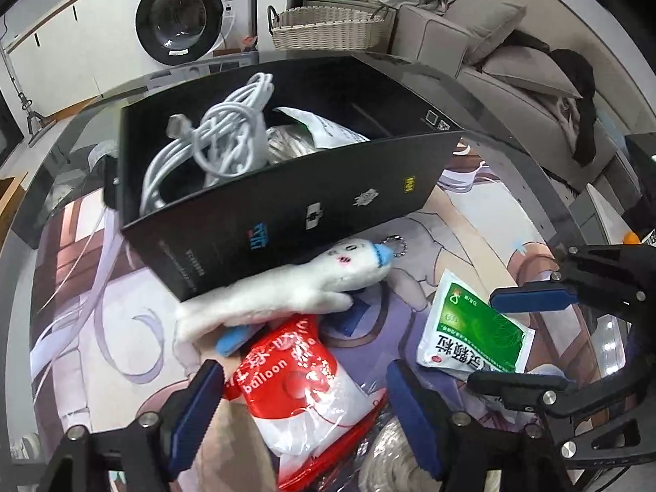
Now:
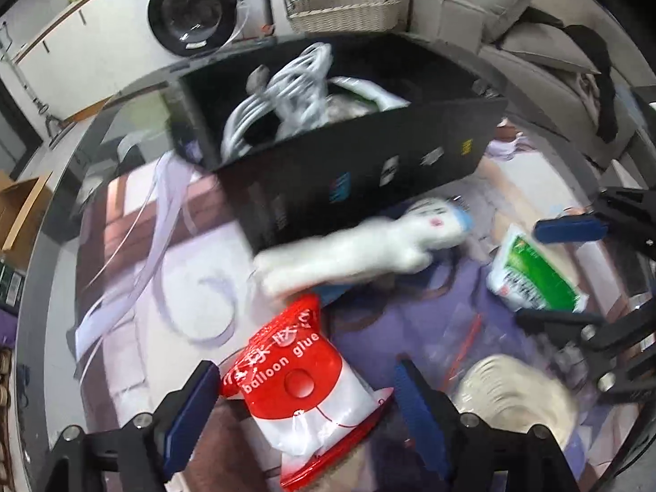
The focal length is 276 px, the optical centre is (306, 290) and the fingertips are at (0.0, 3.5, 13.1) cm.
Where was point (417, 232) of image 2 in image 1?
[321, 273]
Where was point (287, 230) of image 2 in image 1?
[208, 276]
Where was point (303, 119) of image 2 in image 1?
[226, 163]
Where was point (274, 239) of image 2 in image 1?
[196, 285]
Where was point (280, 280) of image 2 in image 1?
[189, 327]
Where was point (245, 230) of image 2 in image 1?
[162, 279]
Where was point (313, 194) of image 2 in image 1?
[233, 243]
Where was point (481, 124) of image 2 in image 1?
[428, 159]
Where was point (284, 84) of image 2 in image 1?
[214, 122]
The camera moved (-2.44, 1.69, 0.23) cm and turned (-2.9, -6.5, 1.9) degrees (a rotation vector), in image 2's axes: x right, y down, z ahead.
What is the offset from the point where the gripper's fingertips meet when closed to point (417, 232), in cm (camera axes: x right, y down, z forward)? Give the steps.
Same point in image 1: (321, 273)
Lens distortion: too large to triangulate
Estimated depth: about 12.1 cm
Right of the camera: about 5.3 cm
Down from the camera: about -2.8 cm
Offset = (right, down, depth) - fingertips = (5.3, -2.8, 12.1) - (0.0, 3.5, 13.1) = (5.3, -6.3, -1.0) cm
Between the fingers? no
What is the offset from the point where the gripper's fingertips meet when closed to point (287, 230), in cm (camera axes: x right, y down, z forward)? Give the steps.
Same point in image 1: (208, 276)
Lens distortion: too large to triangulate
Estimated depth: about 13.1 cm
Right of the camera = (x - centre x) * depth / focal length = (287 - 306) * 13.1 / 276 = -0.9 cm
Down from the camera = (y - centre y) * depth / focal length = (230 - 290) * 13.1 / 276 = -2.8 cm
Offset = (right, down, depth) - fingertips = (-0.9, -2.8, 13.1) - (0.0, 3.5, 13.1) = (-0.9, -6.3, 0.0) cm
Between the fingers? no
